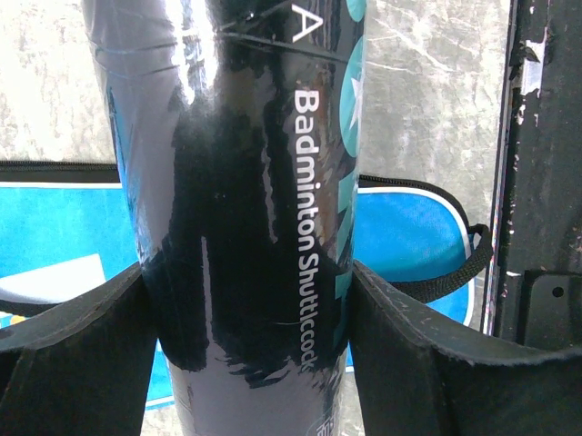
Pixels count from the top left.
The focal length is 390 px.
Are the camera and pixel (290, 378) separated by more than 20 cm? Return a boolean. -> False
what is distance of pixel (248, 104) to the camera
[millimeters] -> 77 mm
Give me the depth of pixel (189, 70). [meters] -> 0.073 m
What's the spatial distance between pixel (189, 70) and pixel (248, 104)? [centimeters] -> 1.3 cm
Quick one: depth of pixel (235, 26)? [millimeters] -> 70 mm
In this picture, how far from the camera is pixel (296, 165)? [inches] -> 3.3 in
